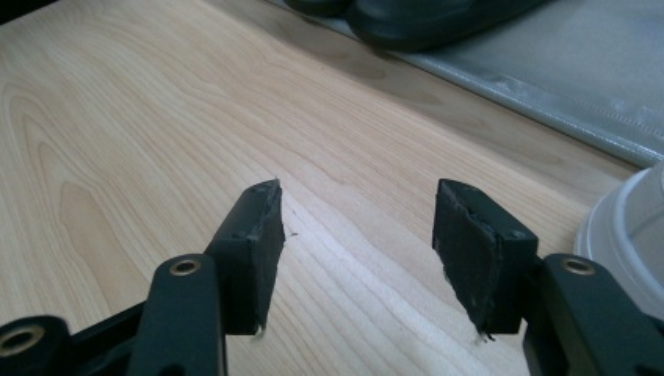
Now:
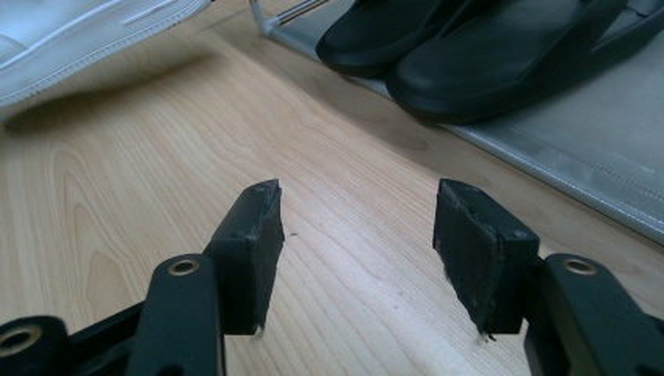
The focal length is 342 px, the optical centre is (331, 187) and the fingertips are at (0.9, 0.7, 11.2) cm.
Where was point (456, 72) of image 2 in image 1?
[410, 3]
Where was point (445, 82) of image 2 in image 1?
[399, 13]
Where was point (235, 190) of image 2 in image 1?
[204, 120]
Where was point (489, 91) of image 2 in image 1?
[439, 18]
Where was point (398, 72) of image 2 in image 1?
[357, 5]
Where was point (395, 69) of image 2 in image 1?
[353, 4]
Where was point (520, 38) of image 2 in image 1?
out of view
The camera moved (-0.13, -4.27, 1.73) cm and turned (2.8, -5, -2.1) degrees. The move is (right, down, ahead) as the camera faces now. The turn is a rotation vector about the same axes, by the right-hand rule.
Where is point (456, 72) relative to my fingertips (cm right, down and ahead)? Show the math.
In image 1: (410, 3)
Lens distortion: small
With the camera's turn undone = (410, 3) rotated by (-2.8, 5, 2.1) degrees = (446, 23)
Parallax in y = 23 - 72 = -49 px
Pixels from centre = 23 - 187 = -164 px
Depth = (focal length * move down - pixels from centre * move ahead) / parallax = (342 * (-4.27) - (-164) * 1.73) / (-49) = (-1460.34 - (-283.72)) / (-49) = -1176.62 / (-49) = 24.0 cm
Right of the camera = (x - centre x) * depth / focal length = (456 - 331) * 24.0 / 342 = 8.8 cm
Down from the camera = (y - centre y) * depth / focal length = (72 - 187) * 24.0 / 342 = -8.1 cm
From the fingertips = (right, down, depth) - fingertips = (8.8, -8.1, 24.0) - (0.9, 0.7, 11.2) = (7.9, -8.8, 12.8) cm
Between the fingers? no
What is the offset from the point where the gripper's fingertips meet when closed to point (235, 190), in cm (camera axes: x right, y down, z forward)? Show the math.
In image 1: (204, 120)
Lens distortion: small
With the camera's turn undone = (204, 120) rotated by (-2.8, 5, 2.1) degrees = (240, 135)
Parallax in y = 135 - 190 = -55 px
Pixels from centre = 135 - 187 = -52 px
Depth = (focal length * move down - pixels from centre * move ahead) / parallax = (342 * (-4.27) - (-52) * 1.73) / (-55) = (-1460.34 - (-89.96)) / (-55) = -1370.38 / (-55) = 24.9 cm
Right of the camera = (x - centre x) * depth / focal length = (235 - 331) * 24.9 / 342 = -7.0 cm
Down from the camera = (y - centre y) * depth / focal length = (190 - 187) * 24.9 / 342 = 0.2 cm
From the fingertips = (right, down, depth) - fingertips = (-7.0, 0.2, 24.9) - (0.9, 0.7, 11.2) = (-7.9, -0.5, 13.7) cm
Between the fingers? no
